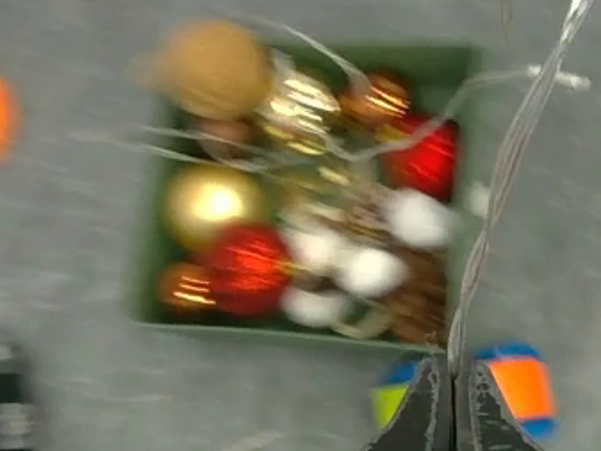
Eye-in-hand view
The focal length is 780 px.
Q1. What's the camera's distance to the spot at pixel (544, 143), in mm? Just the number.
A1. 483

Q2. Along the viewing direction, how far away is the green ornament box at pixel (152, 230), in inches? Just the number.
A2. 19.5

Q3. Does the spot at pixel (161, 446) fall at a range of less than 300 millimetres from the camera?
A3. no

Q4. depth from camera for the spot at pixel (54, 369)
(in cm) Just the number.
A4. 54.4

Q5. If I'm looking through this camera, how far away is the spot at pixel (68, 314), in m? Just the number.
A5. 0.552

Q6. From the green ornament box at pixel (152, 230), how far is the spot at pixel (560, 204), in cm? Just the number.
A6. 25.1

